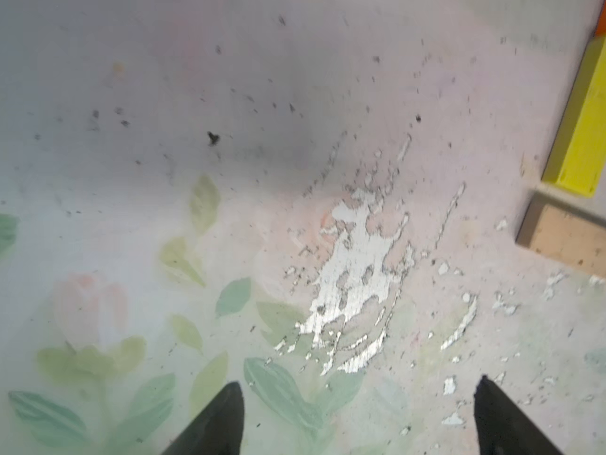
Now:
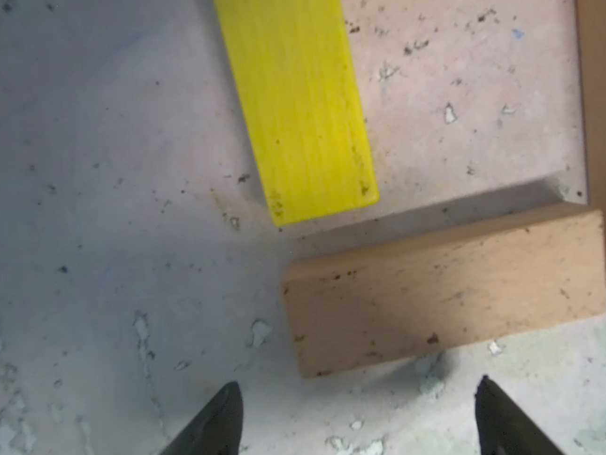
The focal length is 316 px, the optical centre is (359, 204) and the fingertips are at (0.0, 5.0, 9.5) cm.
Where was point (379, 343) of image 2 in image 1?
[563, 251]
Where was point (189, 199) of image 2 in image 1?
[513, 151]
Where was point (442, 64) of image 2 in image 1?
out of view
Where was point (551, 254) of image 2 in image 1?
out of view
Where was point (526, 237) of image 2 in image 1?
out of view
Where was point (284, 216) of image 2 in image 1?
[562, 181]
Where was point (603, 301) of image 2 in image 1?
out of view
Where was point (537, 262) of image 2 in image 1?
out of view
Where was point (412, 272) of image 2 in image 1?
[587, 231]
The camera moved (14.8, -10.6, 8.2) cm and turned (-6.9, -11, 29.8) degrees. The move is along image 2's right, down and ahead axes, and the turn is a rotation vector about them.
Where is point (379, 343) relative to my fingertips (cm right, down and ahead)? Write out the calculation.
Same point in image 1: (563, 251)
Lens distortion: small
Corrected for the turn = (563, 251) rotated by (6.9, 11, -29.8) degrees = (648, 75)
Disparity in x = 648 - 379 = 269 px
Pixels from centre = 648 - 359 = 289 px
Depth = (focal length * move right - pixels from centre * move ahead) / disparity = (316 * 14.8 - 289 * 8.2) / 269 = (4676.8 - 2369.8) / 269 = 2307 / 269 = 8.6 cm
Right of the camera: about 0.6 cm
Down from the camera: about 3.5 cm
From the fingertips = (right, down, depth) - fingertips = (0.6, 3.5, 8.6) - (0.0, 5.0, 9.5) = (0.6, -1.5, -0.9) cm
Between the fingers? maybe
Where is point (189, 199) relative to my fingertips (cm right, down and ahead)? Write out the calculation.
Same point in image 1: (513, 151)
Lens distortion: small
Corrected for the turn = (513, 151) rotated by (6.9, 11, -29.8) degrees = (536, 5)
Disparity in x = 536 - 189 = 347 px
Pixels from centre = 536 - 359 = 177 px
Depth = (focal length * move right - pixels from centre * move ahead) / disparity = (316 * 14.8 - 177 * 8.2) / 347 = (4676.8 - 1451.4) / 347 = 3225.4 / 347 = 9.3 cm
Right of the camera = (x - centre x) * depth / focal length = (189 - 359) * 9.3 / 316 = -5.0 cm
Down from the camera = (y - centre y) * depth / focal length = (199 - 204) * 9.3 / 316 = -0.1 cm
From the fingertips = (right, down, depth) - fingertips = (-5.0, -0.1, 9.3) - (0.0, 5.0, 9.5) = (-5.0, -5.1, -0.2) cm
Between the fingers? no
